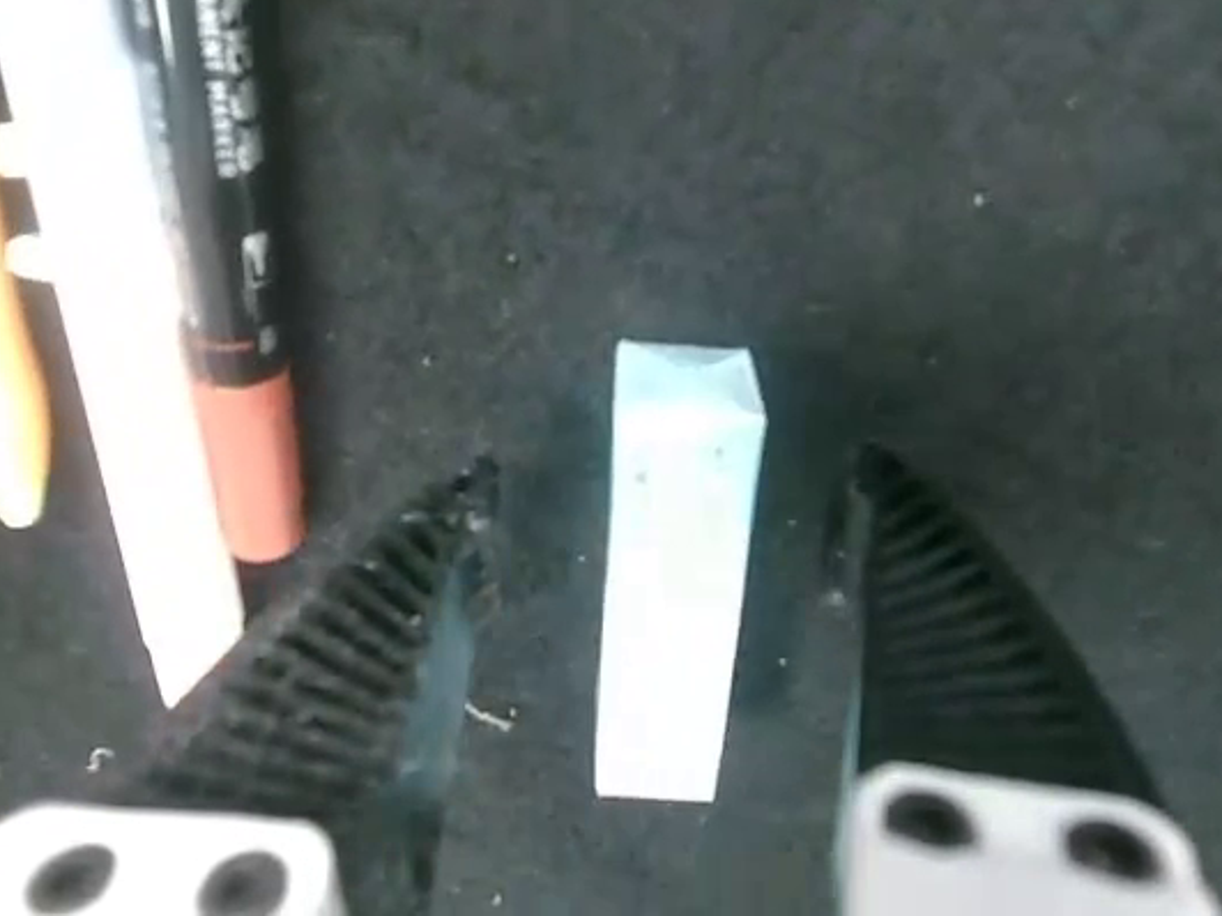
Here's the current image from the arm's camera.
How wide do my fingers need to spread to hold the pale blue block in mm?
Roughly 16 millimeters.
